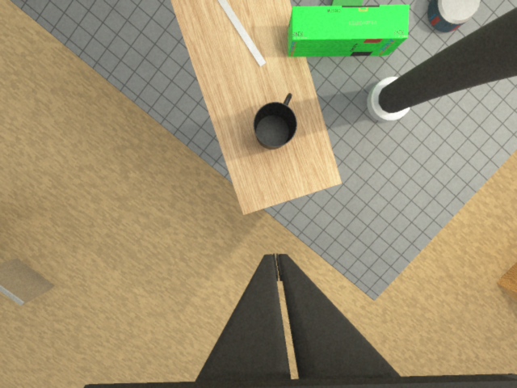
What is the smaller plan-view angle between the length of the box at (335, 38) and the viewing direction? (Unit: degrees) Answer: 88
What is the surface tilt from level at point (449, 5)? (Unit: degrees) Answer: 0
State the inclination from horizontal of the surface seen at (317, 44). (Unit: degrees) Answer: 90
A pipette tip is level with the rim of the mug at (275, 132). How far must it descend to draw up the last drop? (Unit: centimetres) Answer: 7.4
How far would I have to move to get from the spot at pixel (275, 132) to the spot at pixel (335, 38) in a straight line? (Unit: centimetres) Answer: 20.6
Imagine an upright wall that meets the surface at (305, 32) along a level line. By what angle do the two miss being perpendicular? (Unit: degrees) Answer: 0
